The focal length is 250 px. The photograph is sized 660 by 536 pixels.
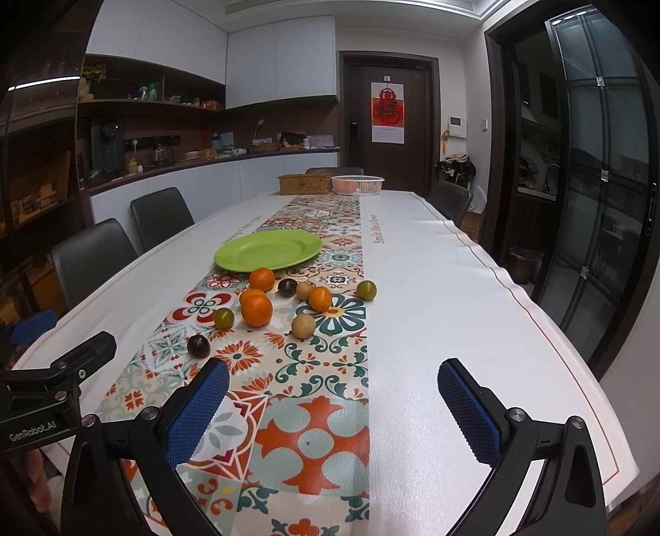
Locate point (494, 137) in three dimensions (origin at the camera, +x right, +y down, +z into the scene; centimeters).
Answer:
(123.9, -113.2, 142.8)

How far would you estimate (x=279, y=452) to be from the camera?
0.164 meters

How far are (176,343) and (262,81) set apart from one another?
2.307m

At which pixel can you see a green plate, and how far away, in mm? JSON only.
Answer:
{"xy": [268, 248], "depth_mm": 529}

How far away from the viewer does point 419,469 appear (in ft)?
0.484

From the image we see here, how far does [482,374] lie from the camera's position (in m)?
0.225

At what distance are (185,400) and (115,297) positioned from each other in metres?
0.488

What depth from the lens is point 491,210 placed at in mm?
1730

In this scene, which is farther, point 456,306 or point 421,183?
point 421,183

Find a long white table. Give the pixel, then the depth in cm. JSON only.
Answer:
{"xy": [446, 297], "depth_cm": 36.0}

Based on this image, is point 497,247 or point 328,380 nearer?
point 328,380

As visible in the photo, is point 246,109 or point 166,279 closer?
point 166,279

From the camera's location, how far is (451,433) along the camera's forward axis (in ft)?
0.564

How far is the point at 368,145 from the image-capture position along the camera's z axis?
228.5 cm

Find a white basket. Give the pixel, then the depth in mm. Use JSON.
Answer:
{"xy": [357, 184], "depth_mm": 1125}

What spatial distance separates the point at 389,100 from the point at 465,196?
6.697 feet

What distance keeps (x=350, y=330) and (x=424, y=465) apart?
0.589 feet

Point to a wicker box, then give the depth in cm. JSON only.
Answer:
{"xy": [305, 184], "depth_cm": 117.4}

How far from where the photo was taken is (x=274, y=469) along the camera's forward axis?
0.495ft

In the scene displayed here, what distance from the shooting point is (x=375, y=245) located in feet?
1.792

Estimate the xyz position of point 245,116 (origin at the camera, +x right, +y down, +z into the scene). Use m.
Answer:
(-0.880, -1.661, 2.015)
